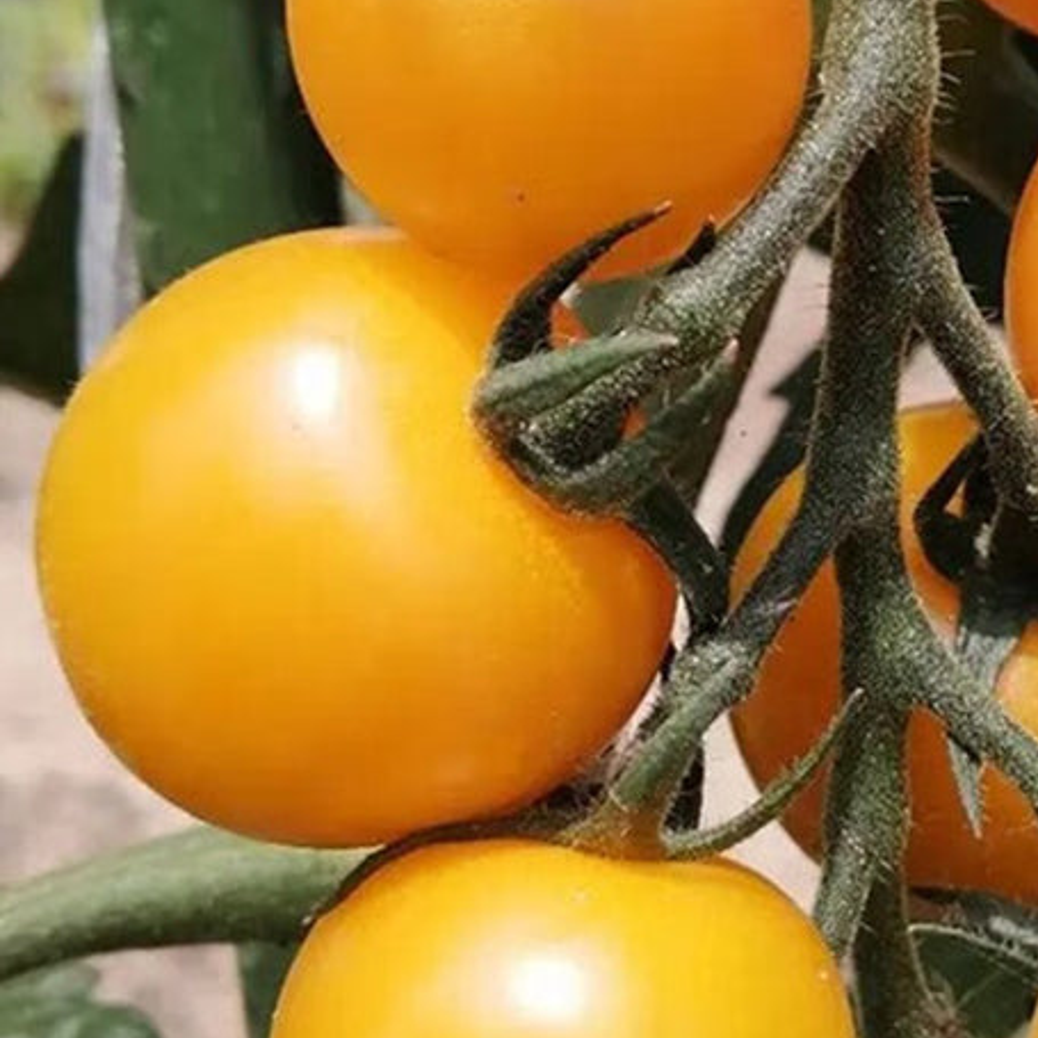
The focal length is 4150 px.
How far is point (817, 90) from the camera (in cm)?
19.3
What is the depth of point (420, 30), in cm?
18.1
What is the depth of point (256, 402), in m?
0.186
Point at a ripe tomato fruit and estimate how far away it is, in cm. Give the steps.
Position in the image: (329, 555)
Endpoints: (133, 322), (530, 797)
Size in the image = √((530 − 133)² + (797 − 322)²) = 619 px
Real size ≈ 2.8 cm
Depth = focal length × real size / size in the image = 4150 × 2.8 / 619 = 18.8 cm
